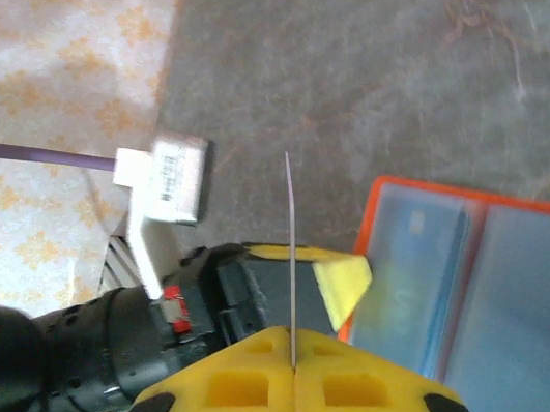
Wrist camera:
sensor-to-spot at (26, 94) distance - 55cm.
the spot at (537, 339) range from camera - 15cm.
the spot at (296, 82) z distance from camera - 31cm.
